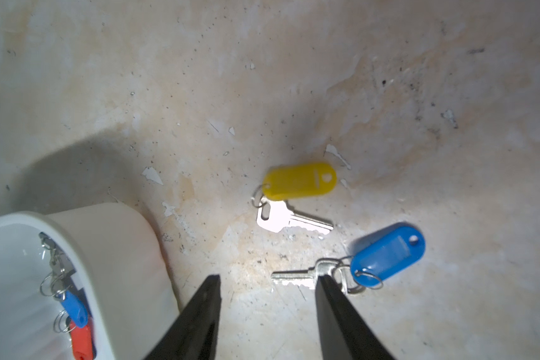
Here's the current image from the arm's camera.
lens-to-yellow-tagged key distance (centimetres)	13.9
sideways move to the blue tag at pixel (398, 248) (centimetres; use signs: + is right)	+8.5
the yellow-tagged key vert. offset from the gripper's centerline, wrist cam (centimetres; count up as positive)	+1.8
